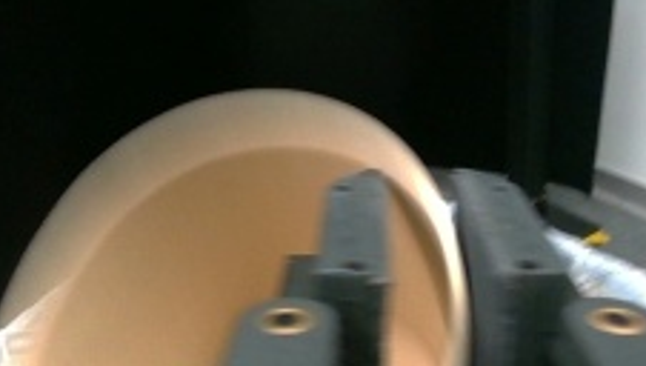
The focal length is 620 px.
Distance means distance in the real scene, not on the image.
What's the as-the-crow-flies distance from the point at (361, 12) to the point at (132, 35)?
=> 0.53 m
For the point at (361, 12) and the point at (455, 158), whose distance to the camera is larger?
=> the point at (455, 158)
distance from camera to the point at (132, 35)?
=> 1.25 m
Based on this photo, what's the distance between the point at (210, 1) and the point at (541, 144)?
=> 0.95 m
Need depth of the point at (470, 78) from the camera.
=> 1.64 m
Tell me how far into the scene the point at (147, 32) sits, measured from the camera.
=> 1.26 m
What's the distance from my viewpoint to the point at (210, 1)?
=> 1.29 m
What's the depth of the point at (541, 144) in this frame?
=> 1.67 m
